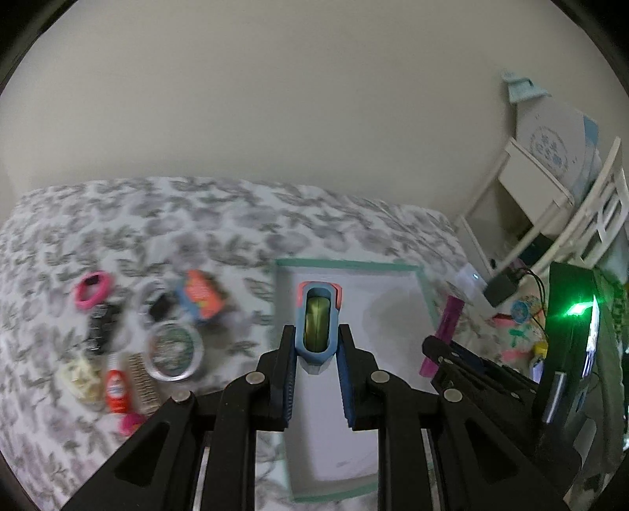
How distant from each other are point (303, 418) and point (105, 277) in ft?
1.066

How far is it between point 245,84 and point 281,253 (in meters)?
0.311

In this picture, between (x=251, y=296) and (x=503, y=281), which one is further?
(x=503, y=281)

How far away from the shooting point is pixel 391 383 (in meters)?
0.073

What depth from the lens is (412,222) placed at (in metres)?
0.491

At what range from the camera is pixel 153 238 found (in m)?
0.320

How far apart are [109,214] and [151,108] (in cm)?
21.9

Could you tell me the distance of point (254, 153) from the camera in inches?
16.73

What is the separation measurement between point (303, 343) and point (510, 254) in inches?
21.30

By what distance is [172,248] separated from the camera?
0.320m

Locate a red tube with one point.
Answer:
[115, 389]

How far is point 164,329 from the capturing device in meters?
0.224

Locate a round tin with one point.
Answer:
[174, 350]

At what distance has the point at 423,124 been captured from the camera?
39.2 cm

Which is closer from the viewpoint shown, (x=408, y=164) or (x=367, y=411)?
(x=367, y=411)

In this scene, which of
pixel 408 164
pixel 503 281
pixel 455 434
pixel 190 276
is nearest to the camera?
pixel 455 434

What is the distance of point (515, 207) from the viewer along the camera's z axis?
0.562 meters

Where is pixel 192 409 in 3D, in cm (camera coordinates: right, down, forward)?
(-3.8, 4.4, 6.0)

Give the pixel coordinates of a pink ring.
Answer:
(92, 293)

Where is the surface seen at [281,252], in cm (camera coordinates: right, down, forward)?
(-4.8, -2.6, 35.9)
